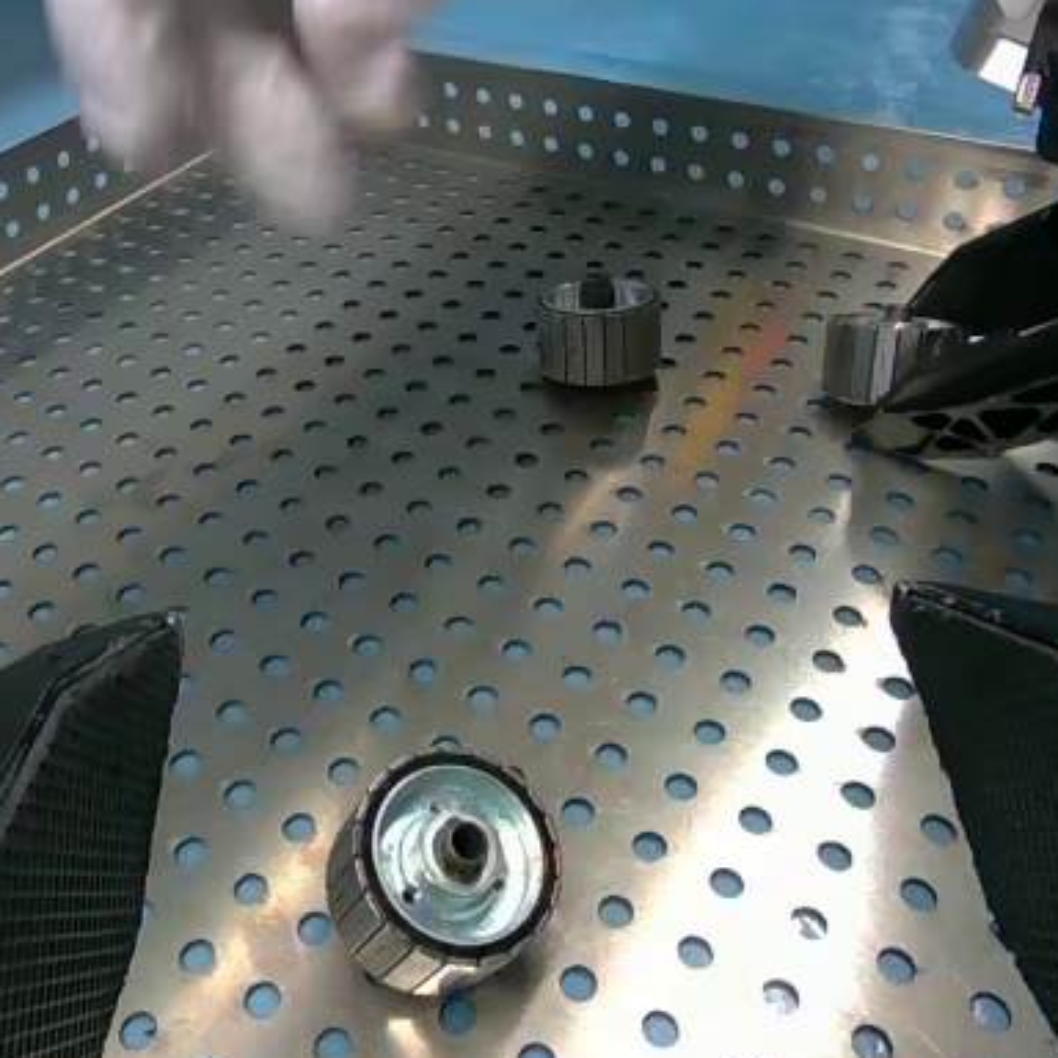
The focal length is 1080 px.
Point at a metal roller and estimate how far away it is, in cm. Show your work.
Pixel: (447, 858)
Edge pixels: (355, 958), (525, 788)
Apparent size = √((525 - 355)² + (958 - 788)²) = 240 px
Physical size ≈ 4.1 cm
Distance from the camera = focal length · physical size / apparent size = 1080 · 4.1 / 240 = 18.4 cm
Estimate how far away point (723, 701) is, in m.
0.23
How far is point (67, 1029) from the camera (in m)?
0.07
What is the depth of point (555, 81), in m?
0.40
